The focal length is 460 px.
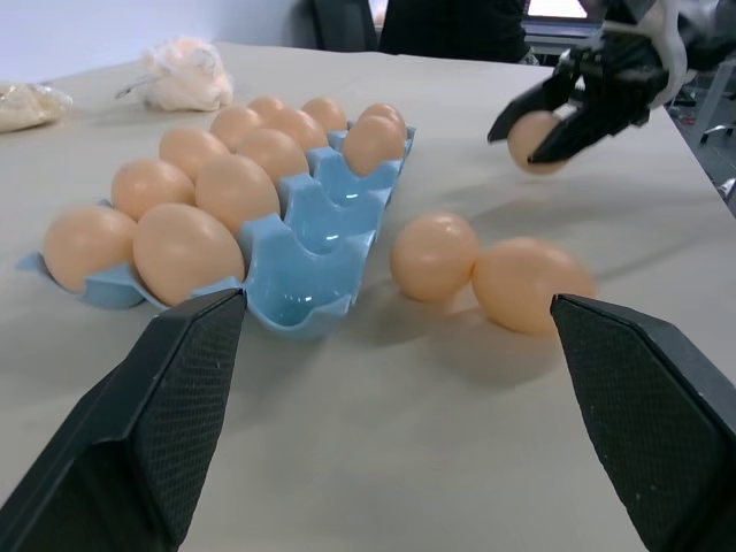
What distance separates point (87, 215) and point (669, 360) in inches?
7.98

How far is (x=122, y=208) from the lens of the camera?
21.0cm

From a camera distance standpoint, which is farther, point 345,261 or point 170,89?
point 170,89

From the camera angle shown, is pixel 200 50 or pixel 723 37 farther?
pixel 200 50

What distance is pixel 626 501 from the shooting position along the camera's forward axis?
0.242ft

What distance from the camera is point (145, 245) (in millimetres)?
173

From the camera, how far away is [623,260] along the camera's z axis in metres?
0.232

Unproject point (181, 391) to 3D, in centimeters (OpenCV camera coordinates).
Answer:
(-2.8, 1.7, 6.8)

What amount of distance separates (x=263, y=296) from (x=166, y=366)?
11.8cm

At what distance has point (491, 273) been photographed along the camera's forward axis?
0.611 feet

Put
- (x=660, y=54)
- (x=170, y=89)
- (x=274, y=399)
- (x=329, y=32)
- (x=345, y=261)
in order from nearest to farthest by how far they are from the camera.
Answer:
(x=274, y=399)
(x=345, y=261)
(x=660, y=54)
(x=170, y=89)
(x=329, y=32)

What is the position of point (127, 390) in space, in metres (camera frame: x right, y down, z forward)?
(-0.033, 0.016, 0.062)

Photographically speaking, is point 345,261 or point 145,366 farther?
point 345,261

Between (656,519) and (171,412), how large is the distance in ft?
0.243

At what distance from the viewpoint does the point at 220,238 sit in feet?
0.593

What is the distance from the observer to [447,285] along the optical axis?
0.648 ft

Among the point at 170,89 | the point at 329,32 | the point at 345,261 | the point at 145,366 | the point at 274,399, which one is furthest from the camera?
the point at 329,32

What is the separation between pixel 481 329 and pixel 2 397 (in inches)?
7.17

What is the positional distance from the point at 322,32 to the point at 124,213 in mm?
1083

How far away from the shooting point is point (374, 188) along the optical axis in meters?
0.267

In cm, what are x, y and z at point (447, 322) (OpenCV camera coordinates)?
(3.5, 2.0, 19.4)

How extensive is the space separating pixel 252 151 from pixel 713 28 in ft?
0.956

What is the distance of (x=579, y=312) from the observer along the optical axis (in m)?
0.092
